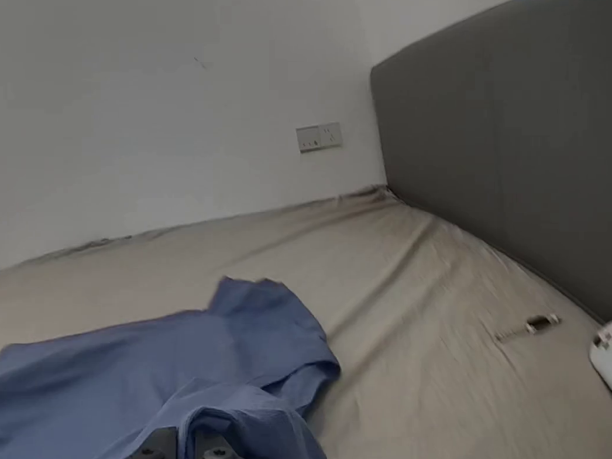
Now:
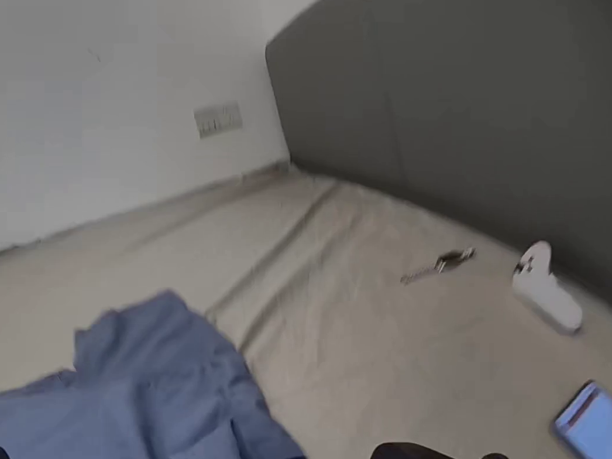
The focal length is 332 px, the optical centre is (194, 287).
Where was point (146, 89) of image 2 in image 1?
[250, 100]
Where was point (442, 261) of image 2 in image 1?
[531, 324]
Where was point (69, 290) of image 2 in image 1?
[167, 297]
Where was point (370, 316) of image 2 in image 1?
[466, 373]
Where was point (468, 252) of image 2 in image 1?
[554, 318]
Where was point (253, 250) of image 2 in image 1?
[355, 284]
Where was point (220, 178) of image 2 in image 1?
[316, 198]
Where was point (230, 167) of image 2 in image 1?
[326, 187]
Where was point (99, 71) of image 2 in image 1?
[203, 78]
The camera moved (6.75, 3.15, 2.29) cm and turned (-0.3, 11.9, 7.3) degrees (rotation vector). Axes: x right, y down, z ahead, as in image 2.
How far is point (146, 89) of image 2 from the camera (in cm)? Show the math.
In image 1: (250, 100)
Lens distortion: too large to triangulate
Depth by eye ~ 113.5 cm
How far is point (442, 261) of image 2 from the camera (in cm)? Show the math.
In image 1: (531, 324)
Lens distortion: too large to triangulate
Depth by eye ~ 38.2 cm
